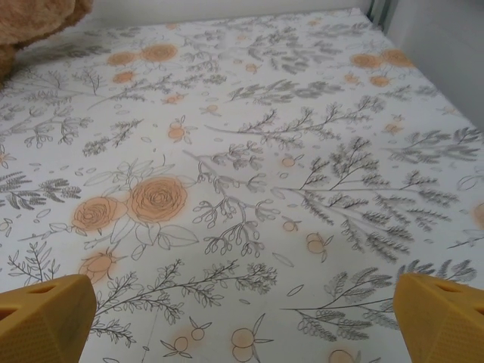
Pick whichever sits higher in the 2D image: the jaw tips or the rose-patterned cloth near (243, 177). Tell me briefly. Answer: In the 2D image, the rose-patterned cloth near (243, 177) appears higher than the jaw tips.
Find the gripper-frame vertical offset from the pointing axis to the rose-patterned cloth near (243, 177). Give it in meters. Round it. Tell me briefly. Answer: Go 0.02 m down.
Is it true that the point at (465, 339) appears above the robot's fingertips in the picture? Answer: No.
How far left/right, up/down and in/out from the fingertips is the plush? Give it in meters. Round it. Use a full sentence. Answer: The plush is 0.18 m left, 0.08 m up and 0.22 m forward.
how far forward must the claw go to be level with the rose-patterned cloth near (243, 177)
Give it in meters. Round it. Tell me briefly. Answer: Roughly 0.12 m.
